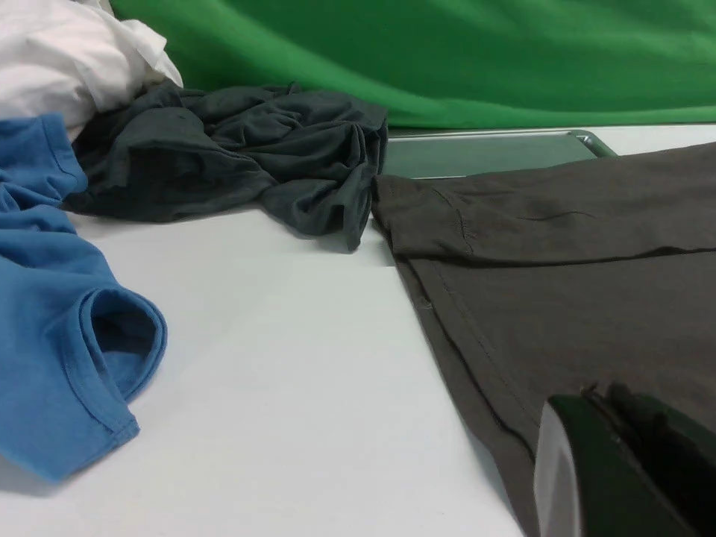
range to the shirt at x=647, y=297 ... 0.422 m
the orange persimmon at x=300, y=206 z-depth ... not visible
